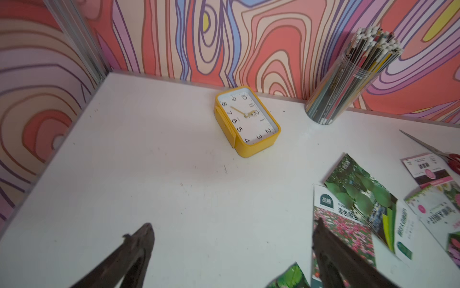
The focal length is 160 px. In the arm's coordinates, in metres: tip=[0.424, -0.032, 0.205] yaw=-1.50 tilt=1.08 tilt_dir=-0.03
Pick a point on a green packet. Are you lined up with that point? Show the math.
Green packet: at (291, 279)
Where the gripper would land, going straight down: (209, 249)
Offset right in the picture ≈ 0.128 m
Offset up in the picture ≈ -0.037 m
Picture right, in the arm's axes = (cos(yaw), sin(yaw)) = (cos(-1.50), sin(-1.50)) = (0.071, -0.997)
Picture up, in the arm's axes = (-sin(yaw), cos(yaw)) = (0.997, 0.071)
Move = offset right × picture right + offset up × picture up = 0.128 × (0.071, -0.997) + (-0.037) × (0.997, 0.071) = (-0.028, -0.130) m
Target = tip + move = (0.424, -0.032) + (-0.028, -0.130) = (0.396, -0.162) m
Distance to move = √((-0.028)² + (-0.130)²) = 0.133 m
Lined up (within 0.02 m)? 0.133 ≥ 0.02, so no
